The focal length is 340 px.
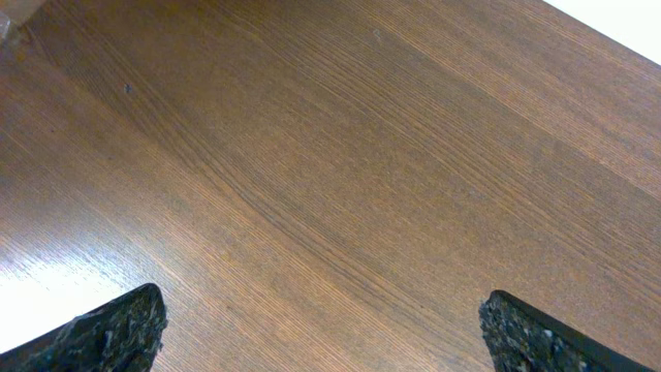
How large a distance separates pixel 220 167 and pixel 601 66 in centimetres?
46.3

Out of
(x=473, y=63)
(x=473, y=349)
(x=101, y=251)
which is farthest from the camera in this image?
(x=473, y=63)

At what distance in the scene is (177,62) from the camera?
1.342 ft

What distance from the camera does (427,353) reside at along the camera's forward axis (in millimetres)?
338

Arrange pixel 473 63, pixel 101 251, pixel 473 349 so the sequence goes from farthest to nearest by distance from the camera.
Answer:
pixel 473 63 > pixel 101 251 > pixel 473 349

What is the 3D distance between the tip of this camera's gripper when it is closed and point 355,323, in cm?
27.4

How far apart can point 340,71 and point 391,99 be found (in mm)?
70

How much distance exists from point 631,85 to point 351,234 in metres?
0.37

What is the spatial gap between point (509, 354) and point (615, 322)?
0.36m

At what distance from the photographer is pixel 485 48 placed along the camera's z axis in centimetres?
40.2

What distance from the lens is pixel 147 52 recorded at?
0.41 m

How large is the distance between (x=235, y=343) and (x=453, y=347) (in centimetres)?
22.3

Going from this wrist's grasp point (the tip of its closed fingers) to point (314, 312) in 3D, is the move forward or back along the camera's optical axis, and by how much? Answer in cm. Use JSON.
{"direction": "forward", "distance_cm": 25.3}

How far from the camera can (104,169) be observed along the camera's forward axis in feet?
1.26

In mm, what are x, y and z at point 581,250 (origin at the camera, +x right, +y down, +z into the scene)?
(267, 68, 353)

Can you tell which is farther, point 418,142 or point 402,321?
point 418,142

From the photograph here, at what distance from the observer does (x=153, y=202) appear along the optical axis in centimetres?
37.6

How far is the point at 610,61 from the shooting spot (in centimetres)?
39.4

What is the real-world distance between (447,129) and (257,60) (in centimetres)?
24.1

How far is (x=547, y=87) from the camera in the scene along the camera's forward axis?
1.279 ft

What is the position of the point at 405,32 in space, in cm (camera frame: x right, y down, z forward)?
(9.1, -18.9, 40.9)

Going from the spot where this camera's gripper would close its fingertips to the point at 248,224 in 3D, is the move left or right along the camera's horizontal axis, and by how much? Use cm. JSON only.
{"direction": "left", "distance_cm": 9.0}

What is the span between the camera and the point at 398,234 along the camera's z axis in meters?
0.36

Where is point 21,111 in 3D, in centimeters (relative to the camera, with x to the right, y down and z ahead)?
(-37.5, -9.2, 40.2)

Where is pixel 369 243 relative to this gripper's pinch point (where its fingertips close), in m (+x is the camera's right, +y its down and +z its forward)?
(0.042, 0.027, 0.265)

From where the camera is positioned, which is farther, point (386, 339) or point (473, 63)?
point (473, 63)

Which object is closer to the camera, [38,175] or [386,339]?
[386,339]
